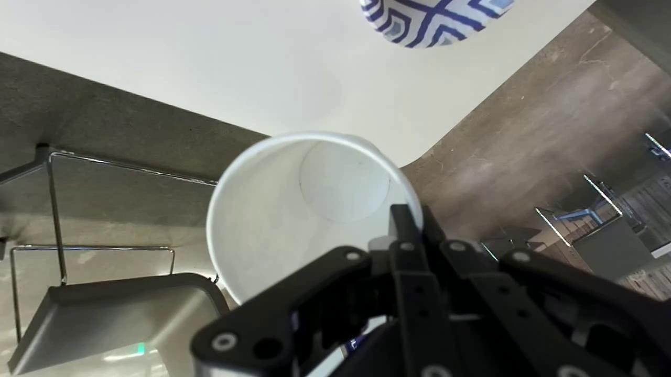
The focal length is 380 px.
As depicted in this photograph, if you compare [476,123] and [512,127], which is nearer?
[476,123]

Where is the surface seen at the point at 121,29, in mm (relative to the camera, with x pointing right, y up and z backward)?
(-130, 96, -230)

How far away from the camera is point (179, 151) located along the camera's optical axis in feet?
4.376

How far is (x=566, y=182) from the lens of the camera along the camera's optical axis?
319.8 centimetres

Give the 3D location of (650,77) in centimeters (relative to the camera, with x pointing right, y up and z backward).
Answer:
(183.3, 66.4, -226.4)

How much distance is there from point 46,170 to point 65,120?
0.651 ft

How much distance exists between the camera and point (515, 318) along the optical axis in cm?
8.7

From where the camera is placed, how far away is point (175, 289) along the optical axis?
1149 millimetres

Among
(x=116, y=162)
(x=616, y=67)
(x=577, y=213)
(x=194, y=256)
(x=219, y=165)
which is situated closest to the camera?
(x=116, y=162)

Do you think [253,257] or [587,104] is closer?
[253,257]

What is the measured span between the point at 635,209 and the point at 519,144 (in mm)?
2366

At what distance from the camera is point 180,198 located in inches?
60.28

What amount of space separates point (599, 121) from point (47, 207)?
296.9cm

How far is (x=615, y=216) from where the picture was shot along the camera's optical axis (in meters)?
3.450

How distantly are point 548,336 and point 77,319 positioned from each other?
1213 millimetres

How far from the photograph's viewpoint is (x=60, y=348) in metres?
1.088

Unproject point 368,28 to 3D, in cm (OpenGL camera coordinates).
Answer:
(2.3, 12.3, -29.2)

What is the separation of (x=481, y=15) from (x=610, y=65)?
2232 mm

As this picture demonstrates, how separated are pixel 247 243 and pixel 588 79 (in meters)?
2.380

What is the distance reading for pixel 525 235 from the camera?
3.832m

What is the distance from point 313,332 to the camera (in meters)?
0.104

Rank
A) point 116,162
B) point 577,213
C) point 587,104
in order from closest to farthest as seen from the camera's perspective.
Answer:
point 116,162 < point 587,104 < point 577,213

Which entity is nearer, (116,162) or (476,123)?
(116,162)
